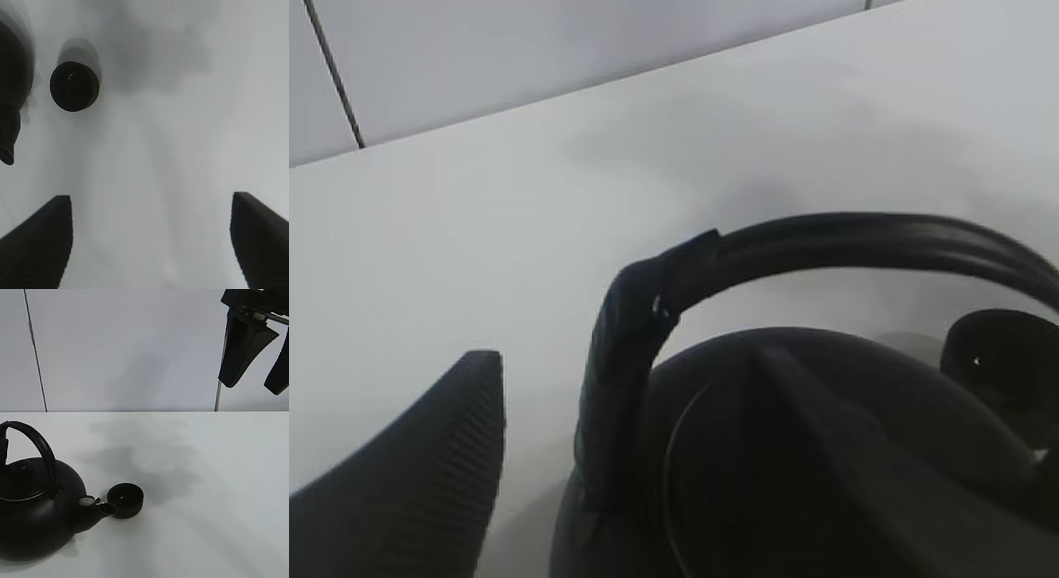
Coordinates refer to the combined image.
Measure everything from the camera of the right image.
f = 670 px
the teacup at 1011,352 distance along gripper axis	12.0 centimetres
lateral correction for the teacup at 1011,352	right
